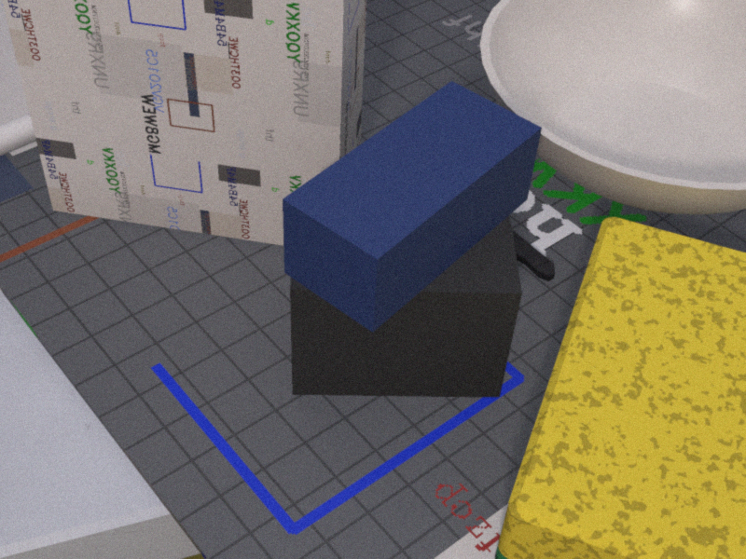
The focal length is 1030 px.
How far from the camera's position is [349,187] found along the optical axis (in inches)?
9.68

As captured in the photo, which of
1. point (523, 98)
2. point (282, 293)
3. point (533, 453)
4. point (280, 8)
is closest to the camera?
point (533, 453)

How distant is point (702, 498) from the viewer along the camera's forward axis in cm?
23.7

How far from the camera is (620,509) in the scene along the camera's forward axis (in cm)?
23.4

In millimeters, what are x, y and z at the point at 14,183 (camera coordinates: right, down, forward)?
(-119, -32, 343)

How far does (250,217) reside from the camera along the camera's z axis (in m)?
0.320

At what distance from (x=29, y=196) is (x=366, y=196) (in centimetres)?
14.6

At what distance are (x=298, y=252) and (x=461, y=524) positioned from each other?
80 millimetres

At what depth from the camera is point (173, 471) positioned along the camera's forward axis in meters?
0.268

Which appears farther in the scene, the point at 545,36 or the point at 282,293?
the point at 545,36

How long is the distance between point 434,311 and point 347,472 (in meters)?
0.048

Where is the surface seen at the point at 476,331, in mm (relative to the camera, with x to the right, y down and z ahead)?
(27, 13, 269)

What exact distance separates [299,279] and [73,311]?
3.37 inches

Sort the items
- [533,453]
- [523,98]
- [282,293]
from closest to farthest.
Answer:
[533,453]
[282,293]
[523,98]

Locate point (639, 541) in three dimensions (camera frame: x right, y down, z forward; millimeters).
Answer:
(59, 58, 229)

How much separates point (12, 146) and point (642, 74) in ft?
0.754

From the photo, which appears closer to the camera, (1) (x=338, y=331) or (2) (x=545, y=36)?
(1) (x=338, y=331)

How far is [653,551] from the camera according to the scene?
227mm

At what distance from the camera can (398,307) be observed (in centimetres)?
25.2

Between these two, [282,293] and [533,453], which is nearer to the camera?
[533,453]

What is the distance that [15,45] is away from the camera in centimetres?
28.8

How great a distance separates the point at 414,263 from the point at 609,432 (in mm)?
62

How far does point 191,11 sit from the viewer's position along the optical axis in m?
0.270
